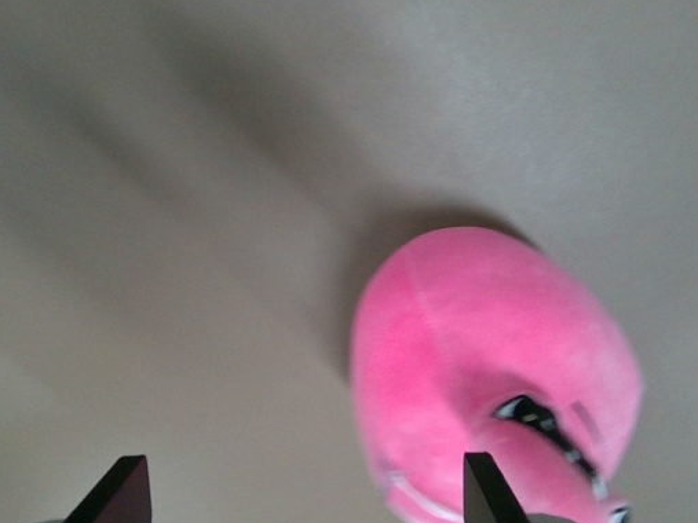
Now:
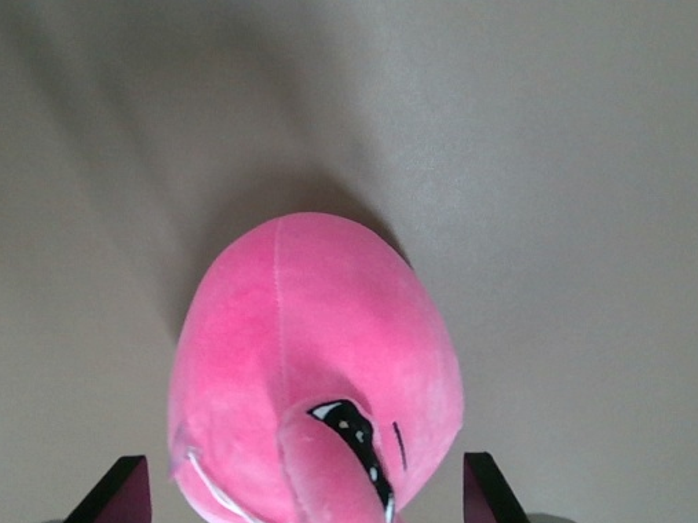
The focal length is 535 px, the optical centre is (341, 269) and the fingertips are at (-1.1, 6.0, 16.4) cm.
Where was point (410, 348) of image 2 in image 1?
[567, 329]
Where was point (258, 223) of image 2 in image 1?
[388, 255]
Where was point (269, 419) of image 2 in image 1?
[458, 430]
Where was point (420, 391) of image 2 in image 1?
[590, 366]
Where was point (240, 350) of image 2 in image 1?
[411, 375]
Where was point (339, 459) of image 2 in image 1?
[537, 450]
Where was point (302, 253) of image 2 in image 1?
[438, 273]
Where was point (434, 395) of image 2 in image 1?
[605, 366]
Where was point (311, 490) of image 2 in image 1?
[522, 484]
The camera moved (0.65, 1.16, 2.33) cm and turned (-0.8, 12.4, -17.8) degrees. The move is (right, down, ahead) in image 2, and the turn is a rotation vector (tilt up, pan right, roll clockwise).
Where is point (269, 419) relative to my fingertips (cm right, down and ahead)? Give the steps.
In image 1: (458, 430)
Lens distortion: small
Corrected for the turn = (458, 430) rotated by (0.8, -12.4, 17.8) degrees = (290, 430)
Parallax in x = 290 - 269 = 21 px
Pixels from centre = 290 - 341 = -51 px
Depth = (focal length * move right - pixels from centre * move ahead) / parallax = (535 * 0.65 - (-51) * 2.33) / 21 = (347.75 - (-118.83)) / 21 = 466.58 / 21 = 22.2 cm
Right of the camera = (x - centre x) * depth / focal length = (269 - 341) * 22.2 / 535 = -3.0 cm
Down from the camera = (y - centre y) * depth / focal length = (419 - 269) * 22.2 / 535 = 6.2 cm
From the fingertips = (right, down, depth) - fingertips = (-3.0, 6.2, 22.2) - (-1.1, 6.0, 16.4) = (-1.9, 0.2, 5.8) cm
Would closing now pinch that exact spot? no
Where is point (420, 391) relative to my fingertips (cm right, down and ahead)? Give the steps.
In image 1: (590, 366)
Lens distortion: small, but the parallax is too slight for a reliable depth
Depth by eye: about 25.3 cm
Right of the camera = (x - centre x) * depth / focal length = (420 - 341) * 25.3 / 535 = 3.7 cm
Down from the camera = (y - centre y) * depth / focal length = (391 - 269) * 25.3 / 535 = 5.8 cm
From the fingertips = (right, down, depth) - fingertips = (3.7, 5.8, 25.3) - (-1.1, 6.0, 16.4) = (4.8, -0.2, 8.9) cm
Would closing now pinch that exact spot? no
